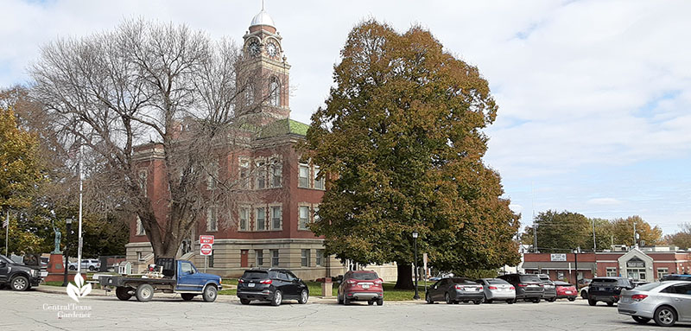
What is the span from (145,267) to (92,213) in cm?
2110

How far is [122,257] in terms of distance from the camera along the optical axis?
68125 millimetres

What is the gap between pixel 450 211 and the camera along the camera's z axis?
34469mm

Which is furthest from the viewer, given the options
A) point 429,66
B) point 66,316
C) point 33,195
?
point 33,195

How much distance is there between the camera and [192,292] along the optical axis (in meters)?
26.9

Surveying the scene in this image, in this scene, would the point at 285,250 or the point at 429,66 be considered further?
the point at 285,250

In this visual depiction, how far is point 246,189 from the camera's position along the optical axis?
37594 mm

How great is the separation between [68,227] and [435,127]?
75.6 ft

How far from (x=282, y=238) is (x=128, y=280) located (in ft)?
77.1

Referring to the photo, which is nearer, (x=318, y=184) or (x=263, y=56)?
(x=318, y=184)

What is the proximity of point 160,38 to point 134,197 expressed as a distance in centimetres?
977

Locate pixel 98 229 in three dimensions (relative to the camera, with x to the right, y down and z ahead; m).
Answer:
(-26.47, 6.86, 62.94)

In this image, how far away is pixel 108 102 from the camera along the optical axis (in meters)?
34.3

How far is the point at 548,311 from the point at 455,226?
11.1 m

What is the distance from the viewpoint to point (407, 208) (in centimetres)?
3491

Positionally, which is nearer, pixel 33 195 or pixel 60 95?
pixel 60 95

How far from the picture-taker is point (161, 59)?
3594 cm

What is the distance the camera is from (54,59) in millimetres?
33781

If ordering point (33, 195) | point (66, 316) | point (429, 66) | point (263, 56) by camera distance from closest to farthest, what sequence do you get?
point (66, 316)
point (429, 66)
point (33, 195)
point (263, 56)

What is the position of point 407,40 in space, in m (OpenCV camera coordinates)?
(3.95, -8.02, 37.53)

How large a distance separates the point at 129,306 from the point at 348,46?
2345 centimetres

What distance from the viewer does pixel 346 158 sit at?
3691cm

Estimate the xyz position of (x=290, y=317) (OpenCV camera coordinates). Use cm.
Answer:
(-183, 506, 1952)
